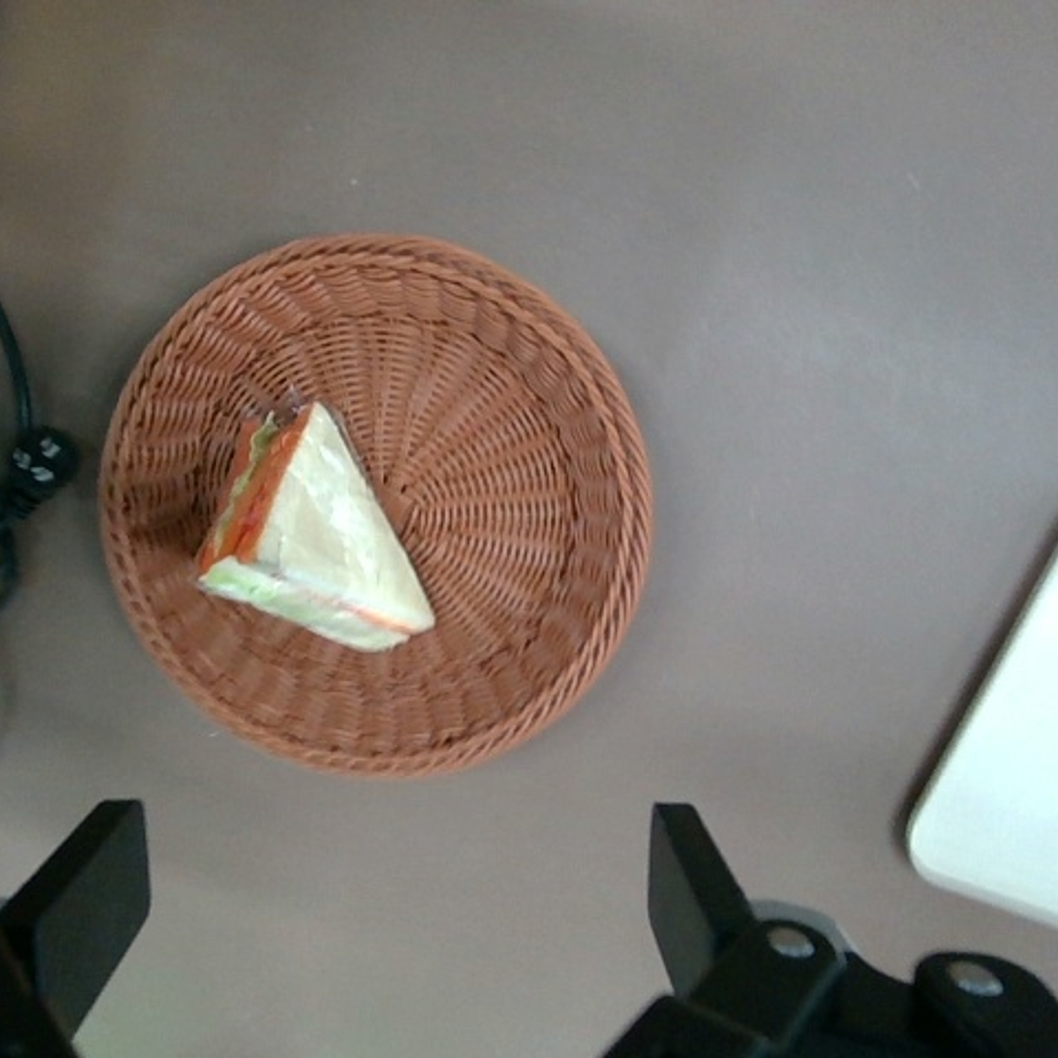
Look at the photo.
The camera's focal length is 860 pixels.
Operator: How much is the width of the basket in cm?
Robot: I'd say 29.0 cm.
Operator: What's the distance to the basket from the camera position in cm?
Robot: Looks like 47.5 cm.
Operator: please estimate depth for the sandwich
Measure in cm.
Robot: Depth: 40.9 cm.
